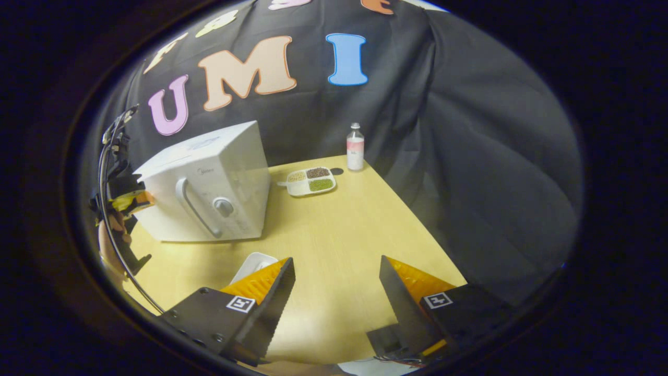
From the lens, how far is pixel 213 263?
0.291 m

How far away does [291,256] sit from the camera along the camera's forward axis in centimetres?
32.7

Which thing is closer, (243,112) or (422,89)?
(243,112)

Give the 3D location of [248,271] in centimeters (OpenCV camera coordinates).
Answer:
(-17.0, 17.9, 26.8)

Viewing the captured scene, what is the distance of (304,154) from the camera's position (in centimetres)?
70.1

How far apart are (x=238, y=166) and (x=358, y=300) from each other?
36.3cm

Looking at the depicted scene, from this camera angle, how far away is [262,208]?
0.417m

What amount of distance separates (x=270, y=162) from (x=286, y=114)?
0.789 feet

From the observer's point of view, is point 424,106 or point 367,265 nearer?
point 367,265

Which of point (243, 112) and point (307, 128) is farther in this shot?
point (307, 128)

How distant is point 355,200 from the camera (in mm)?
478

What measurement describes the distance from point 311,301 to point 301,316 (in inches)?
1.56

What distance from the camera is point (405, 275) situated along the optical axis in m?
0.099

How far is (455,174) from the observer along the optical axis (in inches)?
24.73

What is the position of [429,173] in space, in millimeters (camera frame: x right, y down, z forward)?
(513, -114, 791)

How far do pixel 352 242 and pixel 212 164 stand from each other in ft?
1.078

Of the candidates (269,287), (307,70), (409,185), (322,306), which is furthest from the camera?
(409,185)

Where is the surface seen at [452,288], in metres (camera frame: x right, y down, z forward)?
(0.077, 0.071, 0.070)

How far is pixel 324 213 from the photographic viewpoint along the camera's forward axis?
0.438 metres

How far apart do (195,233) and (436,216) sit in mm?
1066

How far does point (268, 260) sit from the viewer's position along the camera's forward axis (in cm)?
28.8

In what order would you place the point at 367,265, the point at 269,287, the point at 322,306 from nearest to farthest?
the point at 269,287 < the point at 322,306 < the point at 367,265

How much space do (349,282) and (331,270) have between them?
45 mm
